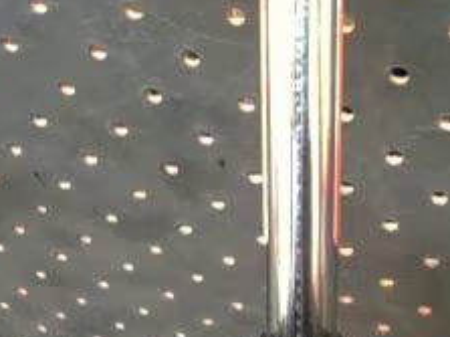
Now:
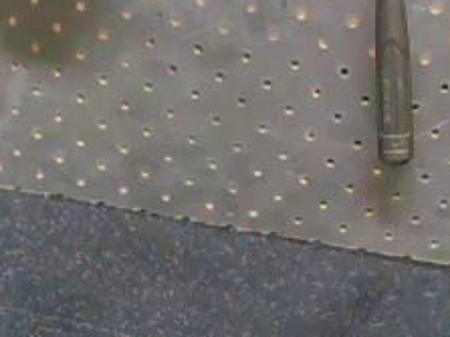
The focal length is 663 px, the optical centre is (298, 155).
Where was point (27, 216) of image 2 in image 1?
out of view
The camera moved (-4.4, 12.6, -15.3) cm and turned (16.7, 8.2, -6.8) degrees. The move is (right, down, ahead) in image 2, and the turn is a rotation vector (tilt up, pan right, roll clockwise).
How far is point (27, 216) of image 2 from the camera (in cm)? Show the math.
In image 1: out of view, so can't triangulate
Depth ≈ 37.3 cm
